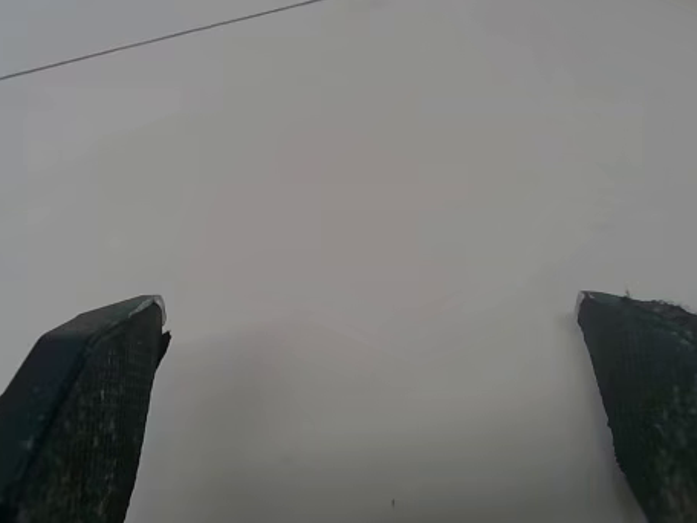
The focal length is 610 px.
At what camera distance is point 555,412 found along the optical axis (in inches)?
3.97

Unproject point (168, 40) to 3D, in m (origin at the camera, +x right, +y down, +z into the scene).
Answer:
(-0.064, -0.079, 0.210)

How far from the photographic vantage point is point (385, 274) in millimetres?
125

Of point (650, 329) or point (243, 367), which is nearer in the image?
point (650, 329)

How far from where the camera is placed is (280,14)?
0.21 meters

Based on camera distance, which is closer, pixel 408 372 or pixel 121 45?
pixel 408 372

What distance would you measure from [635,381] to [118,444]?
7.0 cm

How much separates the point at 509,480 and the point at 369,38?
5.58 inches

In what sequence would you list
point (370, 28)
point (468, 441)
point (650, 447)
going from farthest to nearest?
point (370, 28)
point (468, 441)
point (650, 447)

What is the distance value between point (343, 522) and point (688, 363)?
55mm

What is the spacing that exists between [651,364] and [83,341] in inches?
2.83

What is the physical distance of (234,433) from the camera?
103mm

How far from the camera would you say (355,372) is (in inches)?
4.36

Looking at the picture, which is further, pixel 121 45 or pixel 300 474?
pixel 121 45

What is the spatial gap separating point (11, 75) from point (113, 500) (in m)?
0.20

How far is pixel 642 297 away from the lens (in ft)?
0.37

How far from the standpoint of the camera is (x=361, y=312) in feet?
0.39

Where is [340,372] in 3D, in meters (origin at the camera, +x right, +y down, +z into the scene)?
(-0.002, 0.021, 0.111)

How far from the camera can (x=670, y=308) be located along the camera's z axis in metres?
0.08

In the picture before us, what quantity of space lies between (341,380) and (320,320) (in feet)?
0.05

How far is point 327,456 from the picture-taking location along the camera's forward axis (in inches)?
3.96

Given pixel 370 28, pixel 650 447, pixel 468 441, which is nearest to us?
pixel 650 447

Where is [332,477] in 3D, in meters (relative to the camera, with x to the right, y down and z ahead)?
(-0.003, 0.036, 0.098)
